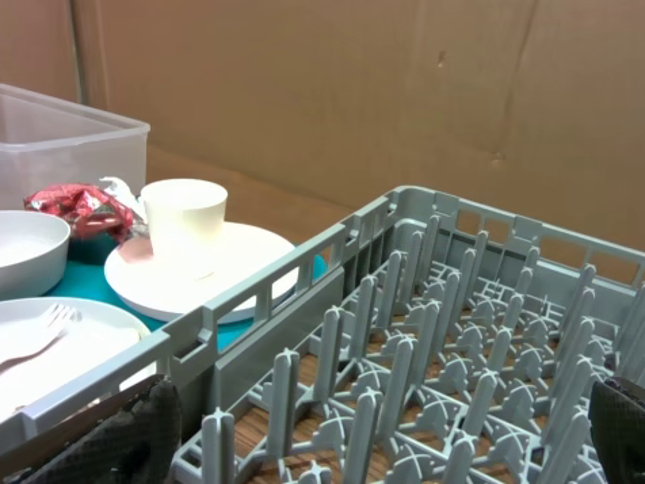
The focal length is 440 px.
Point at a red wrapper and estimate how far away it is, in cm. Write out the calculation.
Pixel: (95, 214)
Edge pixels: (71, 227), (94, 186)
Span in the image = √((94 − 71)² + (227 − 186)²) = 47 px
Physical span ≈ 4.5 cm
Distance from the camera = focal length × physical span / span in the image = 440 × 4.5 / 47 = 42.1 cm
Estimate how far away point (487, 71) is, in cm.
56.2
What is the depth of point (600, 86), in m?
0.513
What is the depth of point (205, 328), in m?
0.259
